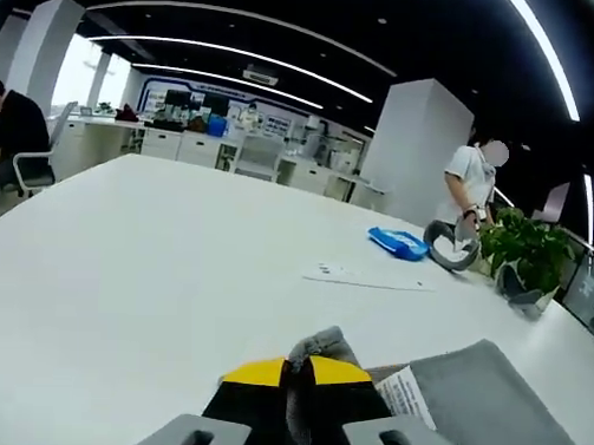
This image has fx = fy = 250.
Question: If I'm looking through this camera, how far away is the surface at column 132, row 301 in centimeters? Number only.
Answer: 16.8

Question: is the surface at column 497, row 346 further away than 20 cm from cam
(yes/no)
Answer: yes

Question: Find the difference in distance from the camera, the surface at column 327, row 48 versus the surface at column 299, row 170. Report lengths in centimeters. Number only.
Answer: 73.4

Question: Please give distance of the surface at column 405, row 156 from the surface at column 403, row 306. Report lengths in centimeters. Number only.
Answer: 310.7

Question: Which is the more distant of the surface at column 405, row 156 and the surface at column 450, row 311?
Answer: surface at column 405, row 156

